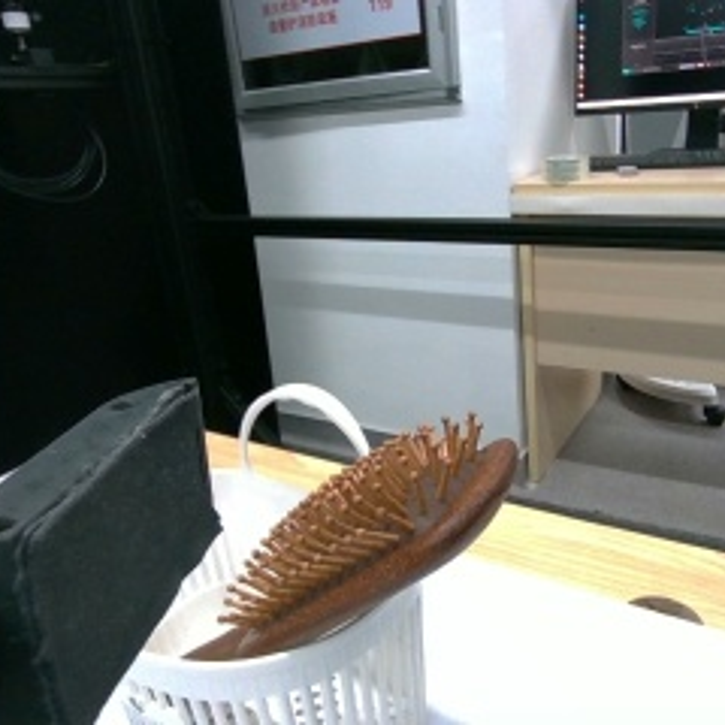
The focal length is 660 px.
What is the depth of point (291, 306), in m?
1.778
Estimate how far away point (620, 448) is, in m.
1.763
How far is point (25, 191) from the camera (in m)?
1.328
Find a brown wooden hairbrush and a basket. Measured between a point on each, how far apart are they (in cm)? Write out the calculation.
Brown wooden hairbrush: pixel (394, 518), depth ≈ 20.8 cm
Basket: pixel (348, 678), depth ≈ 24.9 cm
Gap across the image ≈ 7.4 cm
Depth gap = 24.9 − 20.8 = 4.1 cm
Straight-line distance = √(gap across the image² + depth gap²) = √(7.4² + 4.1²) = 8.5 cm
